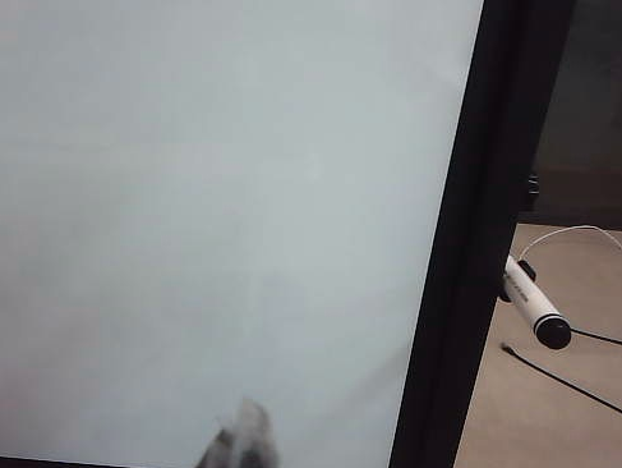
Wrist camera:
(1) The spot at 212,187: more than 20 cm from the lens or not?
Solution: yes
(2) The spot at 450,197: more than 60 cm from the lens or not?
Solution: no
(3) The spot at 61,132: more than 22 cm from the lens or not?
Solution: yes
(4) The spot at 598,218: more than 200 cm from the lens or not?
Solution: yes
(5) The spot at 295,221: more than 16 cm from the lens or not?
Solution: yes
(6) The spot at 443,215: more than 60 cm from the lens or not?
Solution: no
